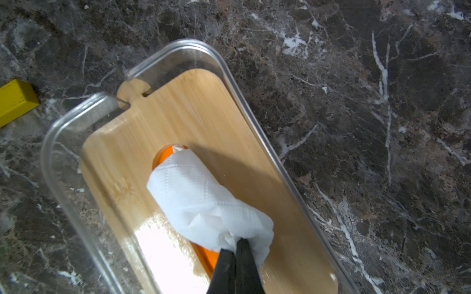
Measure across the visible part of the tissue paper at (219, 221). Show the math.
Physical size: about 7.4 cm
Edges: (156, 167), (264, 259)
Size in the image = sqrt((264 - 156)^2 + (259 - 167)^2) = 142 px
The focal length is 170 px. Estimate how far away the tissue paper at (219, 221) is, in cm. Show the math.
Depth = focal length * physical size / size in the image = 170 * 7.4 / 142 = 8.9 cm
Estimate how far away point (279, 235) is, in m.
0.104
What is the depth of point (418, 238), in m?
0.192
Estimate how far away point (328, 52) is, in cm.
19.7
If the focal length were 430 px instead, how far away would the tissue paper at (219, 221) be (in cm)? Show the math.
Depth = focal length * physical size / size in the image = 430 * 7.4 / 142 = 22.4 cm
